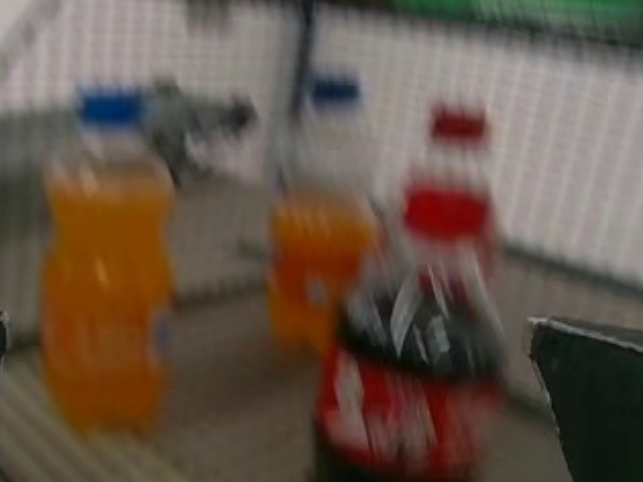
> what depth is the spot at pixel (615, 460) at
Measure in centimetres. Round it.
9cm.
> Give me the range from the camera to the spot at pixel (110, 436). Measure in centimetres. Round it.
36cm.
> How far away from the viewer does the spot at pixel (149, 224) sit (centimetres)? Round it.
37cm.
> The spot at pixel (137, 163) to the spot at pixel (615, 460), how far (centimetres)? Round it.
30cm.
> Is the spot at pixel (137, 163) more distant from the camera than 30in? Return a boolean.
False
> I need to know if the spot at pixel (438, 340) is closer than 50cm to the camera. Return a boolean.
True
